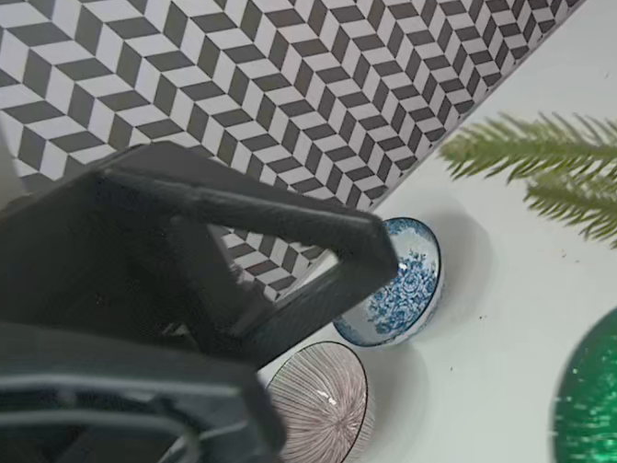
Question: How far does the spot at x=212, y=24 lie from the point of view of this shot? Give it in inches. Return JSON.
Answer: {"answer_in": 22.4}

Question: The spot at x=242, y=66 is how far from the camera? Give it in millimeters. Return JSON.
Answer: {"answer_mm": 601}

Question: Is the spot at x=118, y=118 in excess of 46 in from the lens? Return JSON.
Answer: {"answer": false}

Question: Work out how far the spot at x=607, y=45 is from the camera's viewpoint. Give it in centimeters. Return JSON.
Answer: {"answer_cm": 60.9}

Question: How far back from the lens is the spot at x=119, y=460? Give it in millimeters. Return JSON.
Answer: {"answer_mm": 134}

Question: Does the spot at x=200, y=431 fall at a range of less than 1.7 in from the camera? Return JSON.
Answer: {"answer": false}

